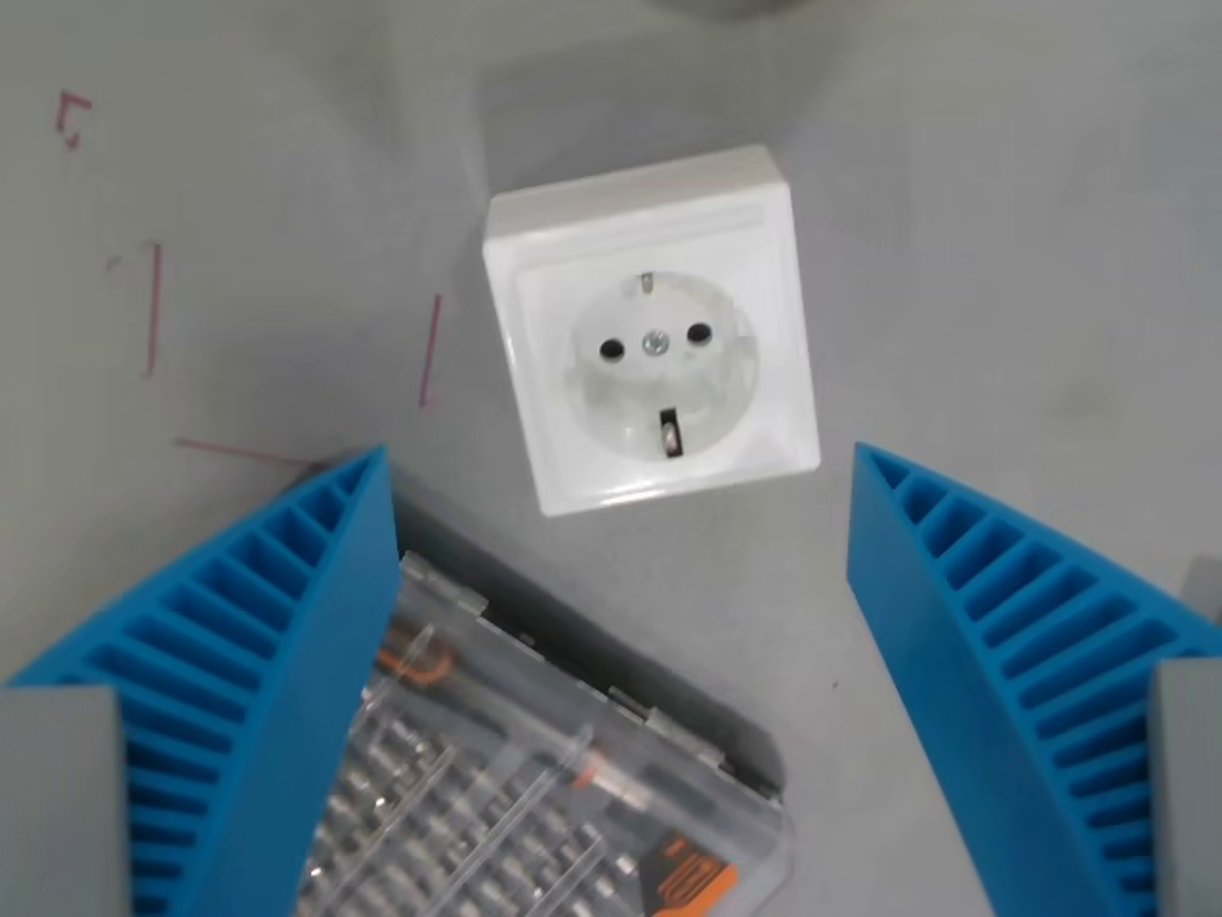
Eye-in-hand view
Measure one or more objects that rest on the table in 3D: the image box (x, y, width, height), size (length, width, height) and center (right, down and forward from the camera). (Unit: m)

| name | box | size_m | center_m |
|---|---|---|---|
| white power socket | [485, 147, 334, 369] | [0.062, 0.060, 0.051] | [0.009, -0.031, 0.255] |

